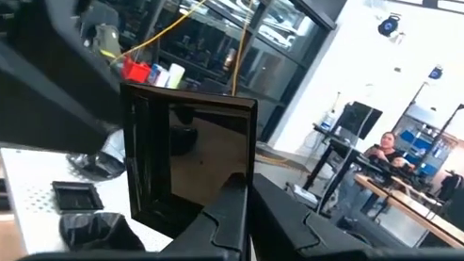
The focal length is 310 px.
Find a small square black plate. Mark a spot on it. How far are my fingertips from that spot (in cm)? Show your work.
Where the fingertips would meet: pixel (250, 183), depth ~ 10.9 cm
Small square black plate: pixel (78, 199), depth ~ 43.8 cm
Ahead = object depth - fingertip depth = 43.8 - 10.9 = 32.9 cm
Right of the fingertips ~ -21.7 cm
Down from the fingertips ~ 7.9 cm
Distance = sqrt(ahead**2 + right**2 + down**2) = sqrt(32.9**2 + (-21.7)**2 + 7.9**2) = 40.2 cm
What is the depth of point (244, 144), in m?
0.112
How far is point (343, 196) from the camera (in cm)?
313.6
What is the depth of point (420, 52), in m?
4.506
